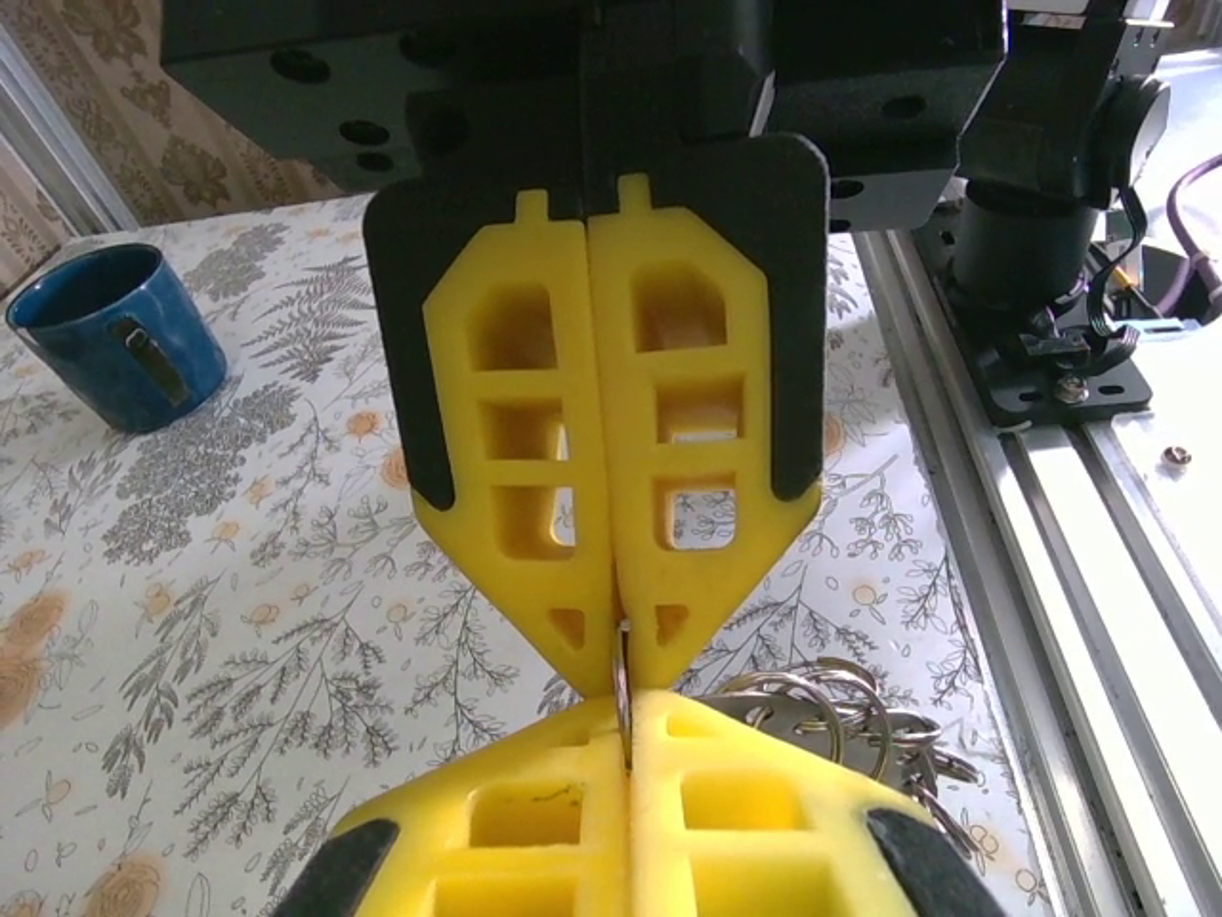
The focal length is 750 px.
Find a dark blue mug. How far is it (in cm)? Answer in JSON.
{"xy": [111, 319], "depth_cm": 40.7}
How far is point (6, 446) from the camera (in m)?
0.483
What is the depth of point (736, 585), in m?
0.092
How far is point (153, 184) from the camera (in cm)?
73.5
